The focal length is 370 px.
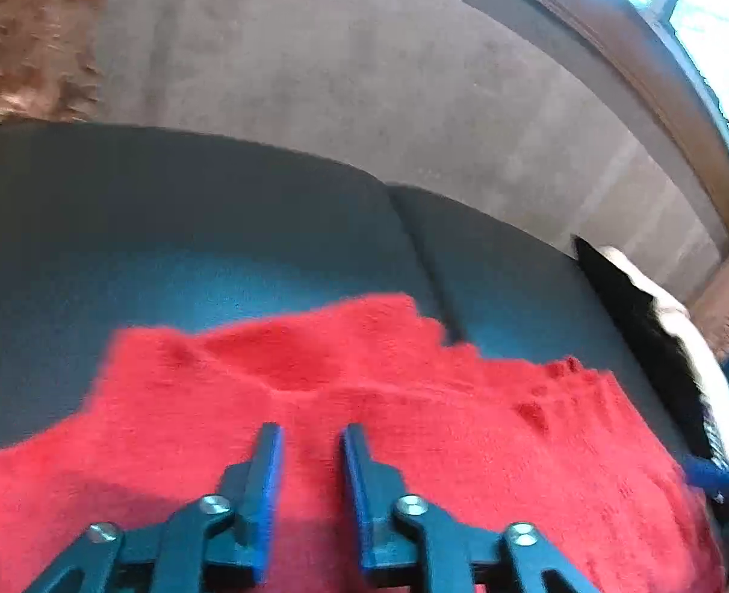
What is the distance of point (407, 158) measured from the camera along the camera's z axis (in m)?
0.43

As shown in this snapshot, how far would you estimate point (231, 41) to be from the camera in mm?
307

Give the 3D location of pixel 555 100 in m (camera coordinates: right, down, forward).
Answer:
(0.252, -0.253, 0.387)

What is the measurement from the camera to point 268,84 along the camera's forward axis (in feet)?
1.14

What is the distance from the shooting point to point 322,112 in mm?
381

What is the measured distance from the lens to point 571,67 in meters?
0.36

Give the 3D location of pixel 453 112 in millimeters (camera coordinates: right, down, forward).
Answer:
(108, -213, 389)

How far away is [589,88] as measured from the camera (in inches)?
14.40

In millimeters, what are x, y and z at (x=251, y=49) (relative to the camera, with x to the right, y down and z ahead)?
(-107, -264, 317)

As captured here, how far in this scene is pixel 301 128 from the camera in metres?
0.39

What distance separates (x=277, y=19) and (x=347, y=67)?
91 millimetres

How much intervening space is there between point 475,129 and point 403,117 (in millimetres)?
89

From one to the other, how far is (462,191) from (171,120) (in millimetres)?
366

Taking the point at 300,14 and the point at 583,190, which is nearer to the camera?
the point at 300,14

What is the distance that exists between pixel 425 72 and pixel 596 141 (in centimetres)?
27.8

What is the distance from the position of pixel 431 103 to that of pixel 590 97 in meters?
0.24

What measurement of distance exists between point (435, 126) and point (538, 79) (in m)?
0.15

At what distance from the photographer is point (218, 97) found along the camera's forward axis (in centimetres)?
35.0

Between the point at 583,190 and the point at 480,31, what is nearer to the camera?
the point at 480,31

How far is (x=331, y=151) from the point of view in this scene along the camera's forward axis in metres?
0.42
